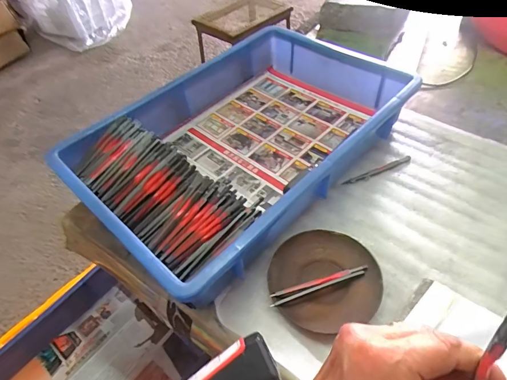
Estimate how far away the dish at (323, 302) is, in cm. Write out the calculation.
Opposite edges: (267, 283), (383, 283)
Real span ≈ 12.4 cm
Apparent span = 383 − 267 = 116 px
Focal length ≈ 350 px
Distance from the camera = focal length × real span ÷ apparent span = 350 × 12.4 ÷ 116 = 37.4 cm
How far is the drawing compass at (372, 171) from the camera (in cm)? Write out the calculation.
Opposite edges: (343, 184), (411, 157)
Real span ≈ 9.9 cm
Apparent span = √((411 − 343)² + (184 − 157)²) = 73 px
Distance from the camera = focal length × real span ÷ apparent span = 350 × 9.9 ÷ 73 = 47.5 cm
